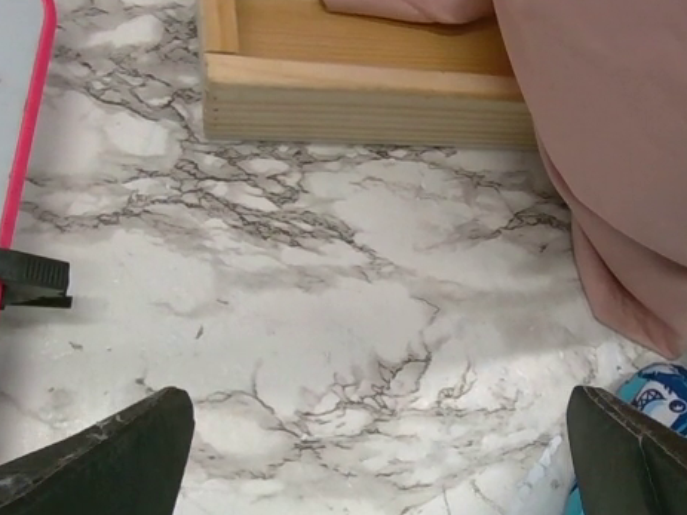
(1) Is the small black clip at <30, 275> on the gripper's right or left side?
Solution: left
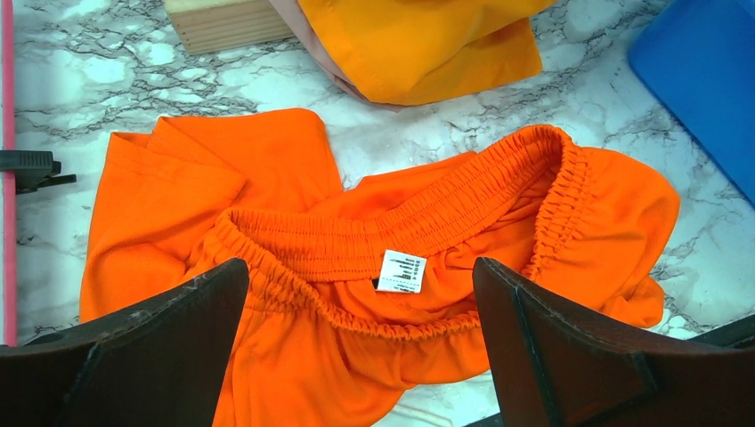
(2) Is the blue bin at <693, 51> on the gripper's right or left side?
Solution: right
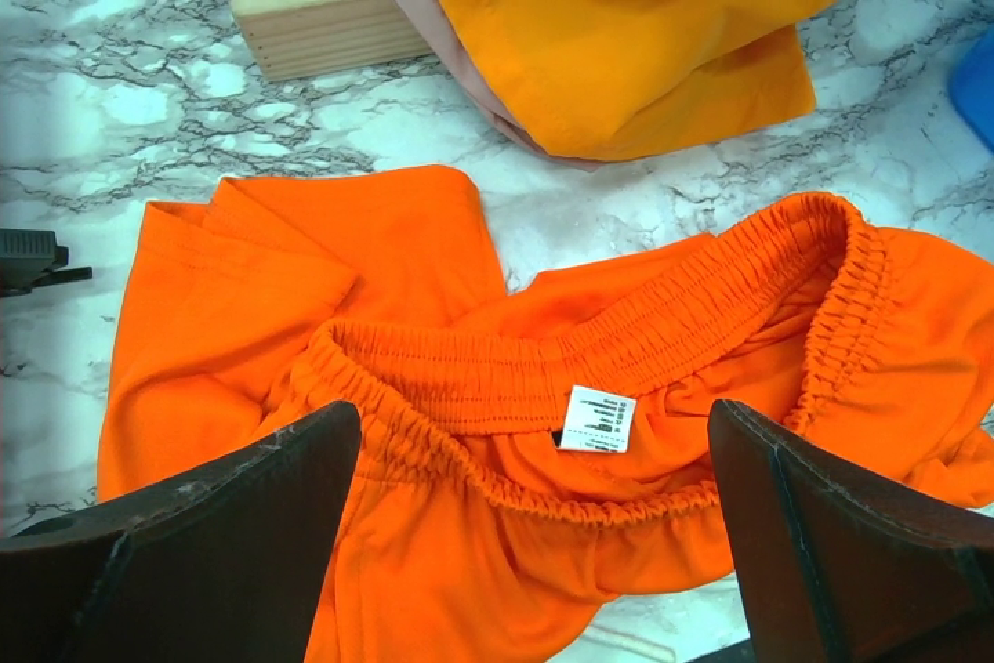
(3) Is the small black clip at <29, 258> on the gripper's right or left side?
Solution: left
